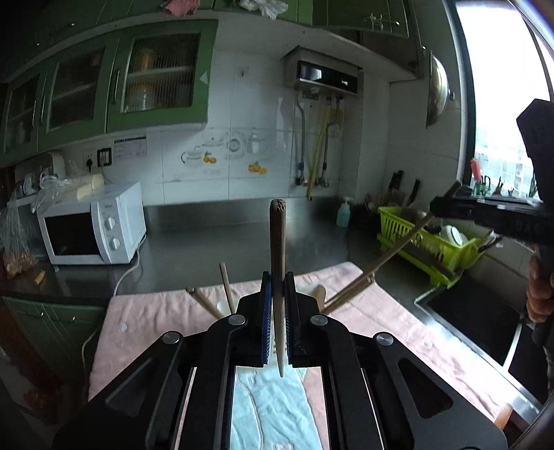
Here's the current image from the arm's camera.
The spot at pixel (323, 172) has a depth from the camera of 1167 millimetres.
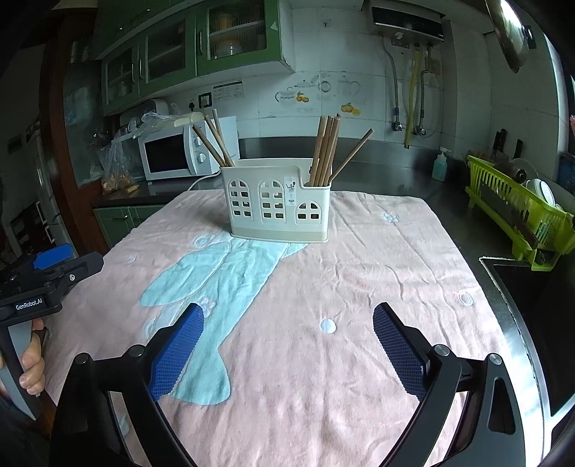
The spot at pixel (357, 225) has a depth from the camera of 456 millimetres.
